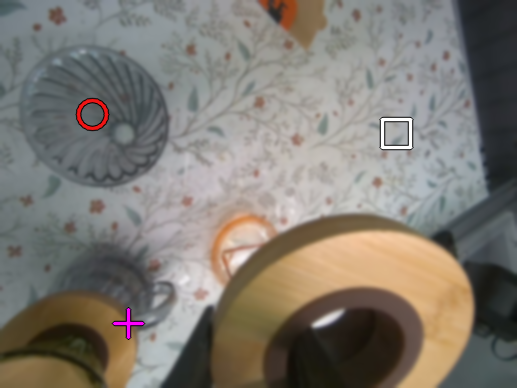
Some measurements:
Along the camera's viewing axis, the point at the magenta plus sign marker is 7.1 in out.
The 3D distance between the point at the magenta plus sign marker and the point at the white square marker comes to 17.7 in.
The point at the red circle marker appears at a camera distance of 8.8 in.
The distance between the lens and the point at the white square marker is 15.2 in.
